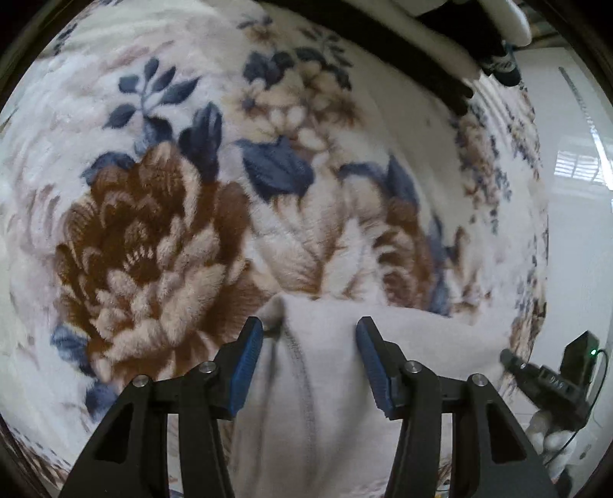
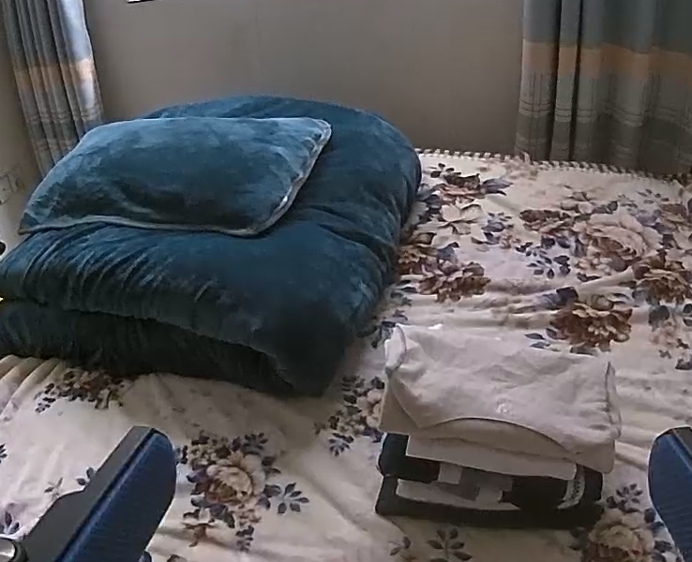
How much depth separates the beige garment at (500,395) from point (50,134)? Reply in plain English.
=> That's about 127.4 centimeters.
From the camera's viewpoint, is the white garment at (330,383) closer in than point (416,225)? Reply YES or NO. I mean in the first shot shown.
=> YES
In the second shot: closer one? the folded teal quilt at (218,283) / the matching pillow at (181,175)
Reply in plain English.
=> The folded teal quilt is closest.
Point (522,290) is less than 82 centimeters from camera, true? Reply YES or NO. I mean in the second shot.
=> NO
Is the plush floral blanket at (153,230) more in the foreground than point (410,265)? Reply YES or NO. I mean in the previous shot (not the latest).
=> YES
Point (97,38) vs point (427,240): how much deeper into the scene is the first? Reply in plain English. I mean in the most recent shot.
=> It's 68.0 centimeters farther away.
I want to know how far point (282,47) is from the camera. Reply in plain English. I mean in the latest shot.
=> Roughly 178.4 centimeters from the viewpoint.
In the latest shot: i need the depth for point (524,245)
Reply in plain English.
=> Its depth is about 119.0 centimeters.
